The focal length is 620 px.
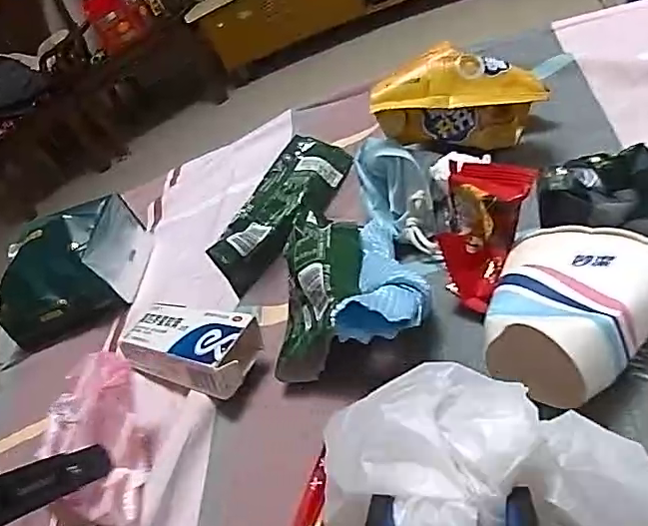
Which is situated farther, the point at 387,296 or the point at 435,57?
the point at 435,57

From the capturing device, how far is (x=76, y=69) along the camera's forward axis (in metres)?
2.438

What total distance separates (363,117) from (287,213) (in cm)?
17.8

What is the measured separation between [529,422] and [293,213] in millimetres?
328

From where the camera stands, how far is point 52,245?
515 mm

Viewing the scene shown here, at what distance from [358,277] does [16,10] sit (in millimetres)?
3122

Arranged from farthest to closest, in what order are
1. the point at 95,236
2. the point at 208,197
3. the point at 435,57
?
the point at 208,197
the point at 95,236
the point at 435,57

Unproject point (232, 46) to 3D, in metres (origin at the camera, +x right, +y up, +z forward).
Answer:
(-0.393, 0.864, 2.345)

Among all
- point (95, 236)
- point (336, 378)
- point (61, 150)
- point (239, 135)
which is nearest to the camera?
point (336, 378)

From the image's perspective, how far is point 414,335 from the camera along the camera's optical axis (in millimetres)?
330

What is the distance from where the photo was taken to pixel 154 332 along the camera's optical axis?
41.1 cm

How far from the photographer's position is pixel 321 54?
2334 millimetres

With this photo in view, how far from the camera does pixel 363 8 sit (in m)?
2.201

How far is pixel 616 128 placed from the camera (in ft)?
1.268

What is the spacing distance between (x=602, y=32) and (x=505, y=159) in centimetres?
21.1

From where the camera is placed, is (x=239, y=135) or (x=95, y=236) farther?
(x=239, y=135)

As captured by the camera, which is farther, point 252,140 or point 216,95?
point 216,95

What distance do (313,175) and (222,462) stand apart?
0.724 feet

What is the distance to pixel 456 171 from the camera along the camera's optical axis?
353 mm

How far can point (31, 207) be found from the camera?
2.842 m

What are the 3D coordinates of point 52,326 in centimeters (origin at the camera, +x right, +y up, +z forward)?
(-25.7, -5.0, 53.5)

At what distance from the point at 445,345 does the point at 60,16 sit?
3060 mm

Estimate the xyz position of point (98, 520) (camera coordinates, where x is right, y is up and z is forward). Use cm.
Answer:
(-12.9, -13.2, 29.8)
